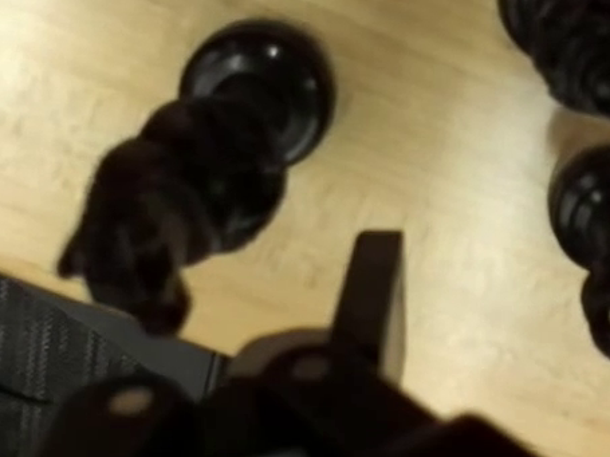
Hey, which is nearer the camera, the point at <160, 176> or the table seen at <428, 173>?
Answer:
The point at <160, 176>.
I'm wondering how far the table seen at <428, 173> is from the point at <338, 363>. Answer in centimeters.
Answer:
9.7 centimetres.
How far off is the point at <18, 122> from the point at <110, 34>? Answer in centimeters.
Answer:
2.9 centimetres.
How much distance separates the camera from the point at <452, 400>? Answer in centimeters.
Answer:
23.2 centimetres.
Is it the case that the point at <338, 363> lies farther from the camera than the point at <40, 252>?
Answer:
No.
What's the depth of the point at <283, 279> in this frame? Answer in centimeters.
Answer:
22.6 centimetres.
